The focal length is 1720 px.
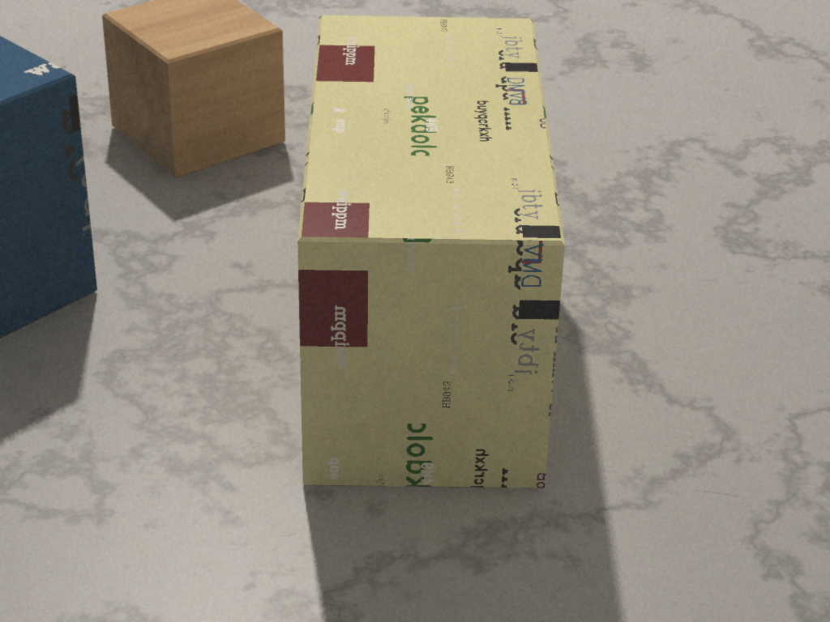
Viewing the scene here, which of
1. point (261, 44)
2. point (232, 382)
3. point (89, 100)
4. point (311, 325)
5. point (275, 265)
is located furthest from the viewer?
point (89, 100)

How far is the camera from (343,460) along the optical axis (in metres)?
0.422

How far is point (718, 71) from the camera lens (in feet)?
2.037

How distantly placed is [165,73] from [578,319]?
150 millimetres

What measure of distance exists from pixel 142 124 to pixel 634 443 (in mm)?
206

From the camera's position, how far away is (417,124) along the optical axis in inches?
16.96

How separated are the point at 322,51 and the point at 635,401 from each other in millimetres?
126

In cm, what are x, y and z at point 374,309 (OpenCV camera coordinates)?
(-0.9, 0.0, 39.7)

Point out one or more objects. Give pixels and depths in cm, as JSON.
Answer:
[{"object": "block", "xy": [194, 81], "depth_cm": 53.6}]

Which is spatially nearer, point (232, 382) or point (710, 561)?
point (710, 561)

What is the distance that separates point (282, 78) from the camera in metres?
0.557

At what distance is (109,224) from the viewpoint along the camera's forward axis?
20.73 inches

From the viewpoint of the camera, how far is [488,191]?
40.4cm

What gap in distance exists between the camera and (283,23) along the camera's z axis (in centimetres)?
64.6

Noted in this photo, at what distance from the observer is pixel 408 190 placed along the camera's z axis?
0.404 metres

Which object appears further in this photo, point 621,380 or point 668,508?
point 621,380

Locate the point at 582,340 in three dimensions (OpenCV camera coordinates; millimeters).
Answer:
(47, 8, 482)

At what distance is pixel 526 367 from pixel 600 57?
0.250 metres
